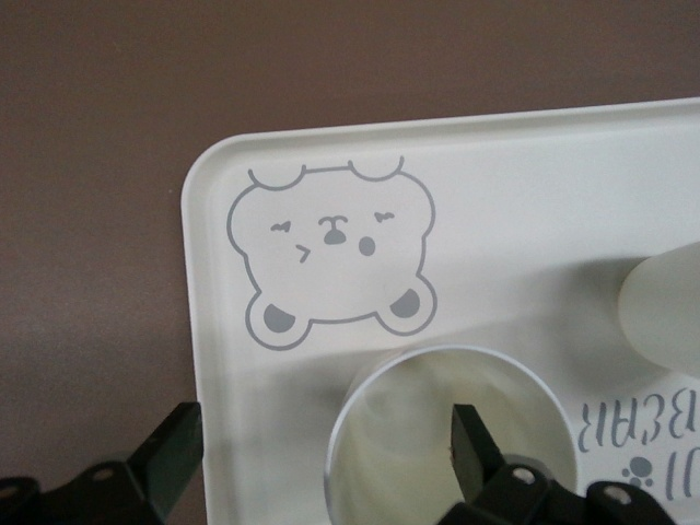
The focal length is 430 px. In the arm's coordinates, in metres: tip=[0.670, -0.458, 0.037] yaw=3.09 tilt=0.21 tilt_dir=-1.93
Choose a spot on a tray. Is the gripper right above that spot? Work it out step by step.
Tray: pixel (494, 232)
Spot straight below the gripper: (327, 405)
Gap right in the image ≈ 0.086 m
Gap up in the image ≈ 0.085 m
Image right, in the arm's axes = (cos(yaw), sin(yaw)) = (cos(3.09), sin(3.09)) = (-0.999, 0.052)
Image up, in the arm's axes = (-sin(yaw), cos(yaw)) = (-0.052, -0.999)
Move = gap right * image right + gap up * image up = 0.086 * (-0.999, 0.052) + 0.085 * (-0.052, -0.999) = (-0.090, -0.080) m
Goal = tip + move = (0.670, -0.458) + (-0.090, -0.080) = (0.580, -0.538) m
Distance to move = sqrt((-0.090)^2 + (-0.080)^2) = 0.120 m
Lined up (within 0.02 m)? 0.120 >= 0.02, so no
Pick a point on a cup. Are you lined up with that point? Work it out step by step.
Cup: pixel (660, 292)
Spot straight below the gripper: (327, 405)
Gap right in the image ≈ 0.148 m
Gap up in the image ≈ 0.051 m
Image right, in the arm's axes = (cos(yaw), sin(yaw)) = (cos(3.09), sin(3.09)) = (-0.999, 0.052)
Image up, in the arm's axes = (-sin(yaw), cos(yaw)) = (-0.052, -0.999)
Move = gap right * image right + gap up * image up = 0.148 * (-0.999, 0.052) + 0.051 * (-0.052, -0.999) = (-0.151, -0.043) m
Goal = tip + move = (0.670, -0.458) + (-0.151, -0.043) = (0.519, -0.501) m
Distance to move = sqrt((-0.151)^2 + (-0.043)^2) = 0.157 m
Lined up (within 0.02 m)? 0.157 >= 0.02, so no
